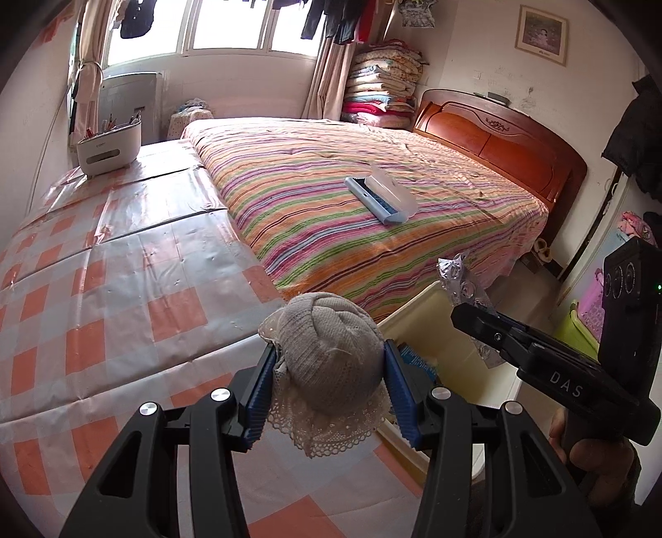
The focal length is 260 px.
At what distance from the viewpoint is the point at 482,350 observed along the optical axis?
0.151 metres

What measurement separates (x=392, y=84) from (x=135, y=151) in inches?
95.53

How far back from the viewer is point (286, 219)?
0.376 metres

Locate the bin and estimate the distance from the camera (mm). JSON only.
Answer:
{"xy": [413, 301], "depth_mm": 275}

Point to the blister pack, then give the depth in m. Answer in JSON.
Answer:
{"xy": [459, 282], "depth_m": 0.163}

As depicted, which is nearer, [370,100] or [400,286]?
[400,286]

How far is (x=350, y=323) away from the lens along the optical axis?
0.110m

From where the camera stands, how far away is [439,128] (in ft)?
6.196

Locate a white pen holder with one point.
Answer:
(109, 145)

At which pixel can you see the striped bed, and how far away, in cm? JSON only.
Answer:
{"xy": [331, 231], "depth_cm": 35.8}

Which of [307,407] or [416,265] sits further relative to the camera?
[416,265]

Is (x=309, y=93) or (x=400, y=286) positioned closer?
(x=400, y=286)

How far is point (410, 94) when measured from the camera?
206.2 cm

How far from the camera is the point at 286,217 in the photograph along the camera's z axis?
378 millimetres

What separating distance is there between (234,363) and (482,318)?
18.9 centimetres

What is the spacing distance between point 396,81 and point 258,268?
8.760ft

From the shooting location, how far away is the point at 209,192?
413 millimetres

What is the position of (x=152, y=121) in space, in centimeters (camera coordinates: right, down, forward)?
(-134.7, -119.8, 126.8)

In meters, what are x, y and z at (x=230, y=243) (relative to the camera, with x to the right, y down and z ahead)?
(-0.131, -0.049, 0.311)

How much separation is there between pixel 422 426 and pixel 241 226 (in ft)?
1.347

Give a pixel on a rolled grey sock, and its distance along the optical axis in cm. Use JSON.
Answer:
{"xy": [331, 331], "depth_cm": 10.3}

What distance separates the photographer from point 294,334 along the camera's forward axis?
0.106 m
